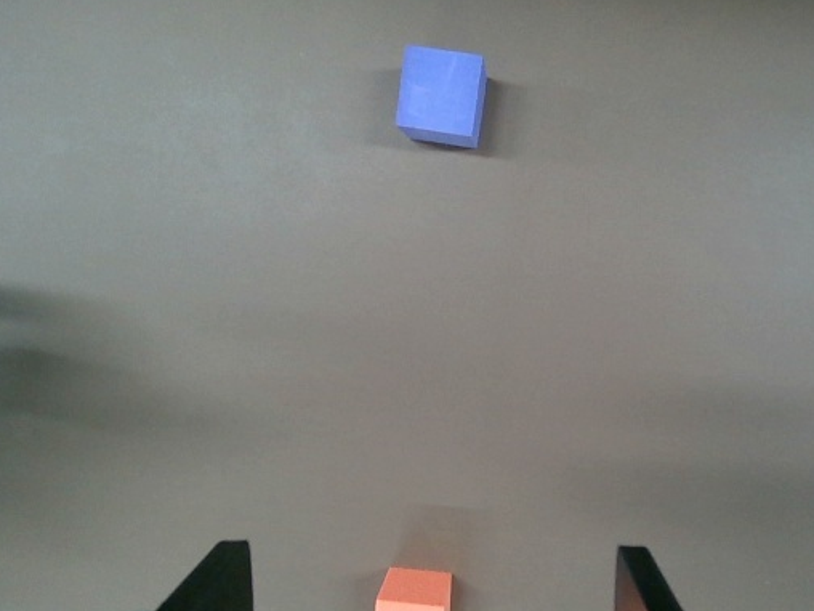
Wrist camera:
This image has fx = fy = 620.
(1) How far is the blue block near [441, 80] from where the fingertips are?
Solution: about 394 millimetres
